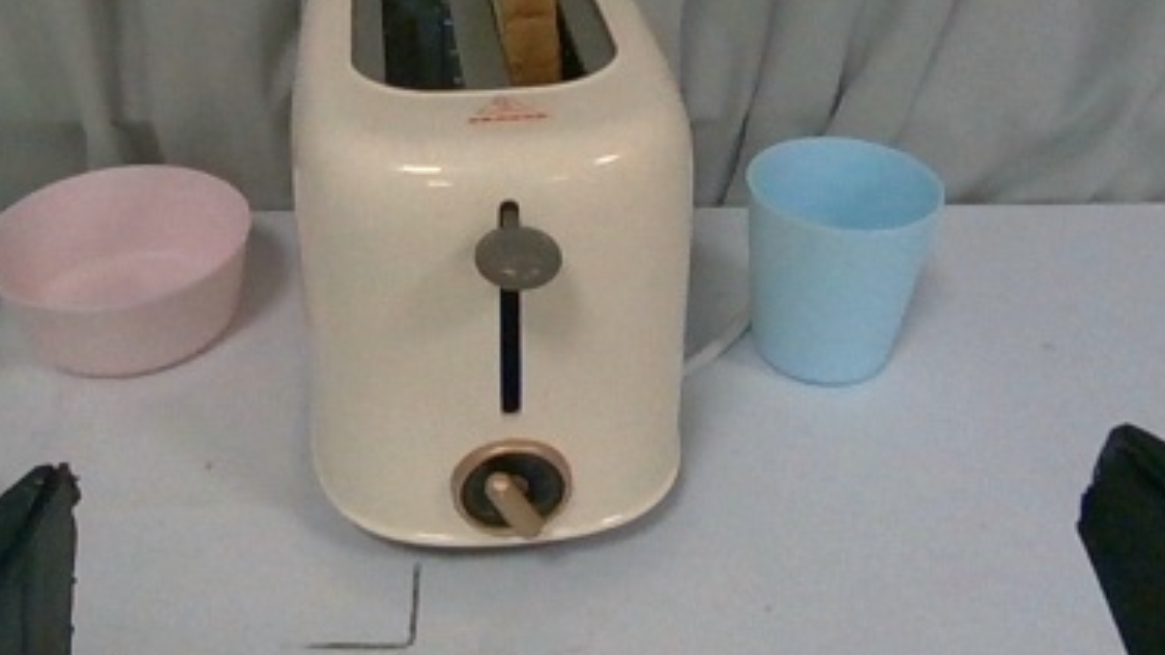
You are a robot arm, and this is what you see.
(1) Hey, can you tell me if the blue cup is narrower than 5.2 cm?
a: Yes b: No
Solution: b
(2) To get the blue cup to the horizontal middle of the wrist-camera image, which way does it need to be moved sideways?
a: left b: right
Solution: a
